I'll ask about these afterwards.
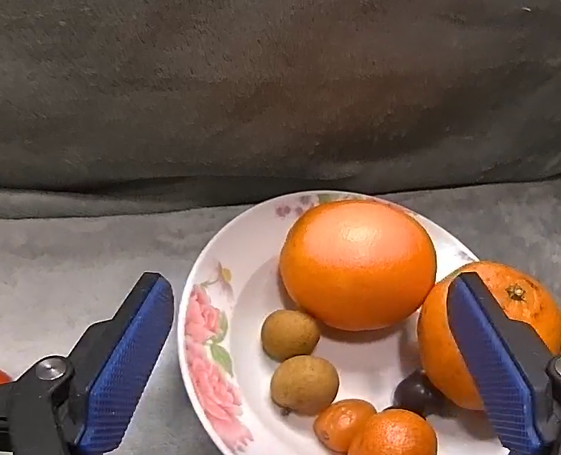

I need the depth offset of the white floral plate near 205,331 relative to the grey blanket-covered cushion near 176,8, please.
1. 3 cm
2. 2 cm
1. 3 cm
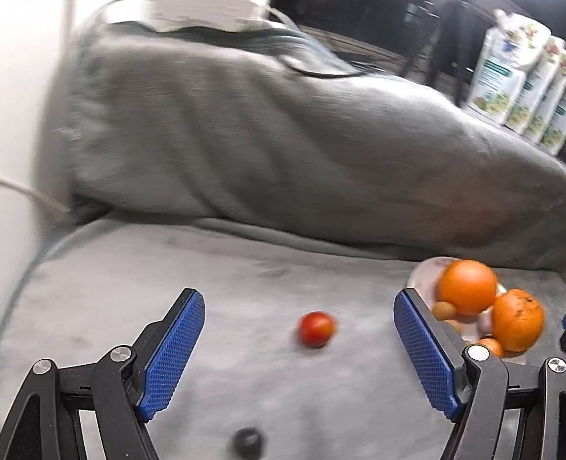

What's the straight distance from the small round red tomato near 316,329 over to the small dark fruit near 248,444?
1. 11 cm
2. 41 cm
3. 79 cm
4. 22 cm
1. 11 cm
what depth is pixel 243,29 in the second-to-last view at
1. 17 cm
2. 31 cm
1. 17 cm
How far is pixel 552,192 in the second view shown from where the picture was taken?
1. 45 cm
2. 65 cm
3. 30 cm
3. 30 cm
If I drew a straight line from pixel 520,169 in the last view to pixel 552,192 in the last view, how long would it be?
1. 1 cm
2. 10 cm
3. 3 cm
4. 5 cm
2. 10 cm
